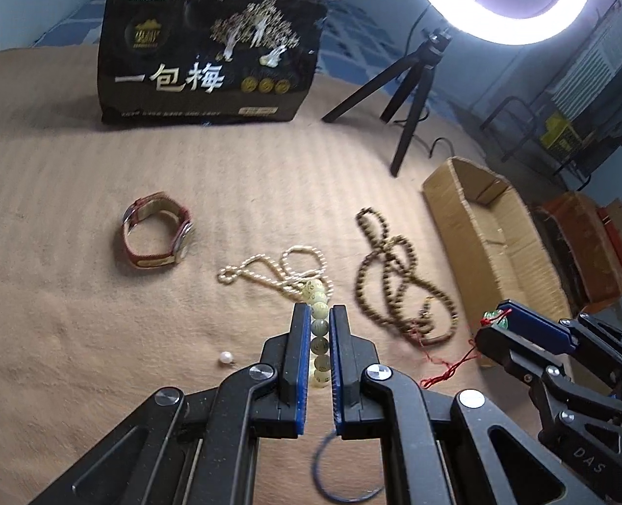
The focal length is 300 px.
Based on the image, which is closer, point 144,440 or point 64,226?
point 144,440

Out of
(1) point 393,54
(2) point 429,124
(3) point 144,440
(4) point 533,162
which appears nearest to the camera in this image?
(3) point 144,440

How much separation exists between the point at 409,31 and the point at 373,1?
0.296m

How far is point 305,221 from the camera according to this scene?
28.4 cm

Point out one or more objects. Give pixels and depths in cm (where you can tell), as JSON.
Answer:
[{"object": "pearl earring", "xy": [226, 357], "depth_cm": 19.4}, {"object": "pale green bead bracelet", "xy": [319, 342]}, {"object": "brown bead necklace", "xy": [395, 290]}, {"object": "black snack bag", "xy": [209, 60], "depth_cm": 24.3}, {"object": "pearl necklace", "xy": [277, 268]}, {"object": "tripod", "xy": [415, 108], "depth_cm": 33.8}]

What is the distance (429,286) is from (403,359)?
3.49 inches

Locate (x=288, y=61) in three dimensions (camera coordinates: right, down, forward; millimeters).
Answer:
(-25, -207, 282)

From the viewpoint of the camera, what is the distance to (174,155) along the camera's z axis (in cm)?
26.1

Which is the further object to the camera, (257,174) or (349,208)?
(349,208)

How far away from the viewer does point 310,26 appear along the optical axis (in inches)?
10.34

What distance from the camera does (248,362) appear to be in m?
0.201

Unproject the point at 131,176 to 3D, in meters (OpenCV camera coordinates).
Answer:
(-0.162, -0.066, 0.232)

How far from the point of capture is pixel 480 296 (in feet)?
0.920

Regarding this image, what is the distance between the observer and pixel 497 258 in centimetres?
38.1

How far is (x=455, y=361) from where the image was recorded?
0.269m

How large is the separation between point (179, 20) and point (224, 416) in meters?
0.303

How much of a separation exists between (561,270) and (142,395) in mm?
1828

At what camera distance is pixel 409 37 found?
1346 mm
